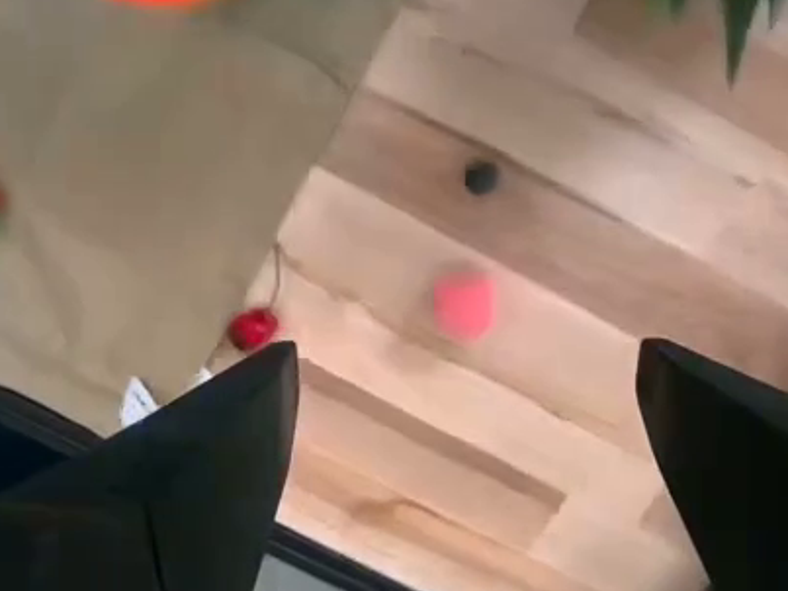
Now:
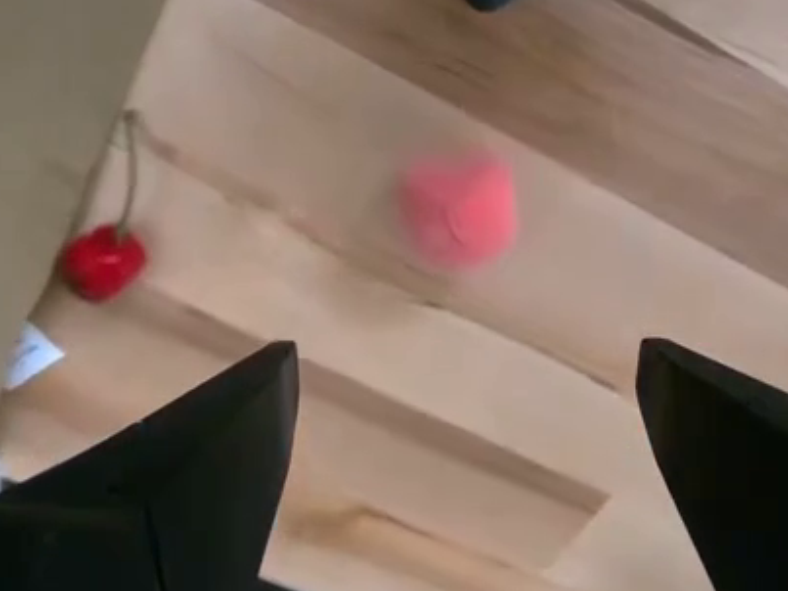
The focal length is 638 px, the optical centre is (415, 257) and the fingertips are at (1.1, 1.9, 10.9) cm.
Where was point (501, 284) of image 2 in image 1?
[492, 349]
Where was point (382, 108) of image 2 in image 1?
[422, 246]
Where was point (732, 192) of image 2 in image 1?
[629, 296]
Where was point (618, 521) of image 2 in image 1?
[574, 514]
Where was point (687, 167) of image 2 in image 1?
[600, 281]
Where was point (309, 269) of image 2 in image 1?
[375, 337]
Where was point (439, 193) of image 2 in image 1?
[455, 295]
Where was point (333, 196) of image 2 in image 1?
[393, 295]
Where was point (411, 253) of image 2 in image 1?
[437, 329]
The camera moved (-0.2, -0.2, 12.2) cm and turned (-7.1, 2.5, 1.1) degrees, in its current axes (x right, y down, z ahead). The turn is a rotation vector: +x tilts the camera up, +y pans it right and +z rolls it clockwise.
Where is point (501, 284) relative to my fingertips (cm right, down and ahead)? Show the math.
Same point in image 1: (492, 349)
Lens distortion: small
With the camera's turn undone = (492, 349) rotated by (7.1, -2.5, -1.1) degrees = (464, 268)
Shift in x = 464 − 501 = -37 px
Pixels from centre = 464 − 415 = 49 px
Depth = (focal length × move right − pixels from centre × move ahead) / shift = (638 × (-0.2) − 49 × 12.2) / (-37) = (-127.6 − 597.8) / (-37) = -725.4 / (-37) = 19.6 cm
Right of the camera = (x − centre x) × depth / focal length = (501 − 415) × 19.6 / 638 = 2.6 cm
Down from the camera = (y − centre y) × depth / focal length = (284 − 257) × 19.6 / 638 = 0.8 cm
Offset = (right, down, depth) − fingertips = (2.6, 0.8, 19.6) − (1.1, 1.9, 10.9) = (1.5, -1.1, 8.7) cm
Between the fingers? no
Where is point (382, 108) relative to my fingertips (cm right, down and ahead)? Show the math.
Same point in image 1: (422, 246)
Lens distortion: small
With the camera's turn undone = (422, 246) rotated by (7.1, -2.5, -1.1) degrees = (393, 166)
Shift in y = 166 − 108 = 58 px
Pixels from centre = 166 − 257 = -91 px
Depth = (focal length × move down − pixels from centre × move ahead) / shift = (638 × (-0.2) − (-91) × 12.2) / 58 = (-127.6 − (-1110.2)) / 58 = 982.6 / 58 = 16.9 cm
Right of the camera = (x − centre x) × depth / focal length = (382 − 415) × 16.9 / 638 = -0.9 cm
Down from the camera = (y − centre y) × depth / focal length = (108 − 257) × 16.9 / 638 = -3.9 cm
Offset = (right, down, depth) − fingertips = (-0.9, -3.9, 16.9) − (1.1, 1.9, 10.9) = (-2.0, -5.8, 6.0) cm
Between the fingers? no
